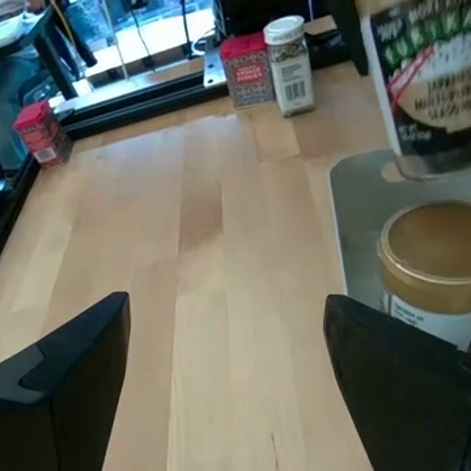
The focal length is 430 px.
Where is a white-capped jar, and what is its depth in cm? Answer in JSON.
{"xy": [285, 30], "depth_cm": 46.3}
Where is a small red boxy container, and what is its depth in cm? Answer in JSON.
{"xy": [38, 130], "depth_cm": 61.2}
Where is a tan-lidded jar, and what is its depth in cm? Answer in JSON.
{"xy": [449, 246], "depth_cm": 20.4}
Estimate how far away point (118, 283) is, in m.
0.425
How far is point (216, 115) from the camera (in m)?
0.591
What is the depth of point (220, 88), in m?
0.622
